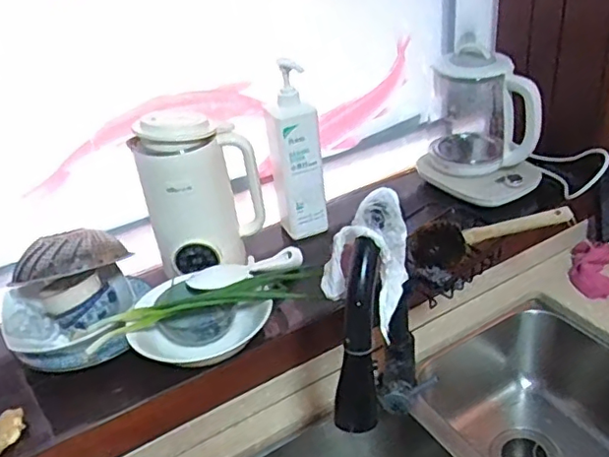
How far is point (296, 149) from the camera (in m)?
0.946
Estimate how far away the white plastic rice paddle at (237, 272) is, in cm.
89.1
